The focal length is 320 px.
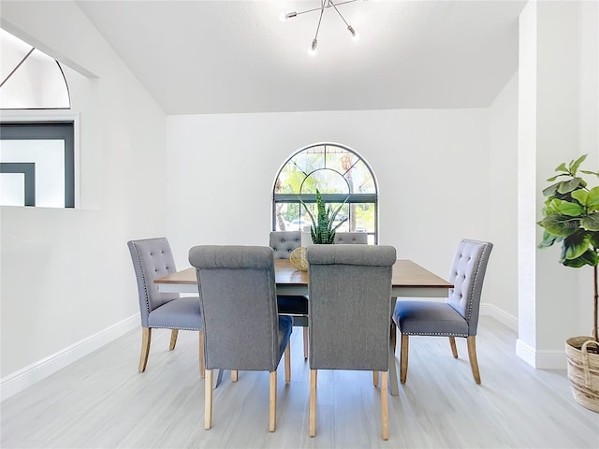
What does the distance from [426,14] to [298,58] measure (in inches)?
46.1

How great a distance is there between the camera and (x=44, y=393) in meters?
2.04

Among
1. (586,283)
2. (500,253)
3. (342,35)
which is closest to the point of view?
(586,283)

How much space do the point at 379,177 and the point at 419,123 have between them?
2.59 ft

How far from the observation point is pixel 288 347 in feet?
7.09

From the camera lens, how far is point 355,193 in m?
3.96

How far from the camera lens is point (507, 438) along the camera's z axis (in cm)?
159

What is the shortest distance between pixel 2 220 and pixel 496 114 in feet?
14.8

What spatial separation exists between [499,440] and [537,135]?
2.10 metres

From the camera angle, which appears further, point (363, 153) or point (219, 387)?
point (363, 153)

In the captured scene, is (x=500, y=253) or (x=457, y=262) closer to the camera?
(x=457, y=262)

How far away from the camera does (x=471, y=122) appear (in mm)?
3705

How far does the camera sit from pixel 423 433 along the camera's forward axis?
1634 mm

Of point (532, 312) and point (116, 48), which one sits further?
point (116, 48)

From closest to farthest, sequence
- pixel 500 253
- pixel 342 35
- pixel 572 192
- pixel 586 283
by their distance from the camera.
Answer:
pixel 572 192, pixel 586 283, pixel 342 35, pixel 500 253

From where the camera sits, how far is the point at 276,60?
123 inches

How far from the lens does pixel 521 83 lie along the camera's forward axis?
2.60 meters

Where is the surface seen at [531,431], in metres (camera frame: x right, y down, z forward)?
(1.20, 1.07, 1.64)

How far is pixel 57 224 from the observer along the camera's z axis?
2.41m

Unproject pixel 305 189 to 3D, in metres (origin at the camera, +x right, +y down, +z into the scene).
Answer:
(0.08, -0.44, 4.01)

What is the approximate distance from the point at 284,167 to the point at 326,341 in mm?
2778

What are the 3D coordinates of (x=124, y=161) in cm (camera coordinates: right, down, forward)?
(-176, -63, 317)

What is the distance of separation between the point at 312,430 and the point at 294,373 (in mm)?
731
